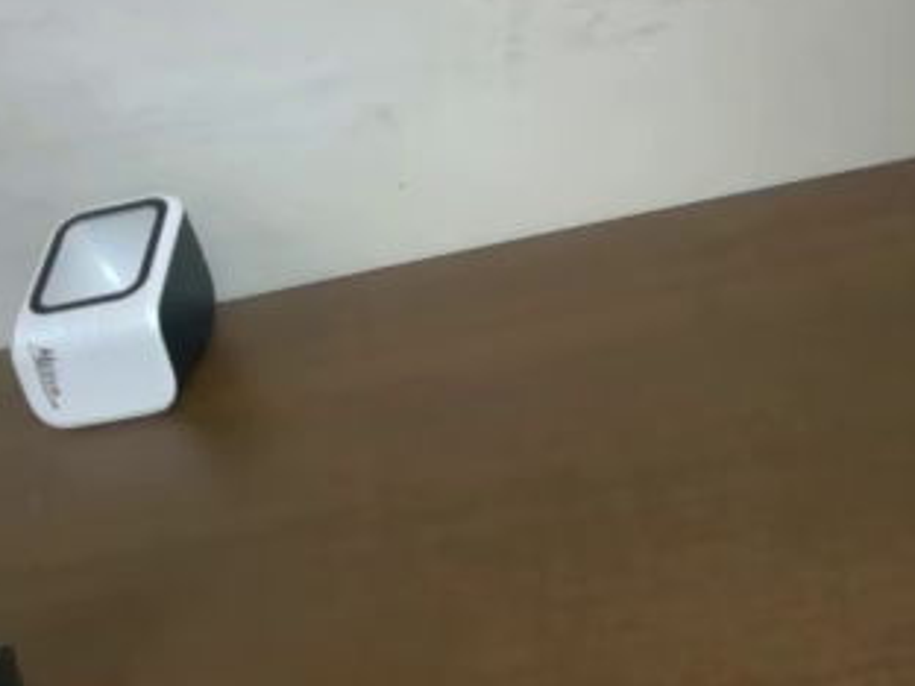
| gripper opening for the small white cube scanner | 11.5cm |
